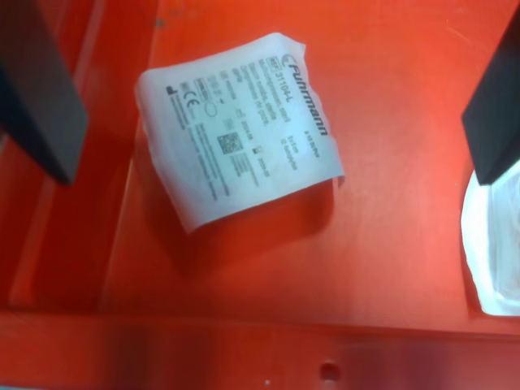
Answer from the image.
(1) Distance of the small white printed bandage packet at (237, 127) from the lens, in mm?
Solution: Maybe 195 mm.
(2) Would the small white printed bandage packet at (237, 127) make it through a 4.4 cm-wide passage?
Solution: No.
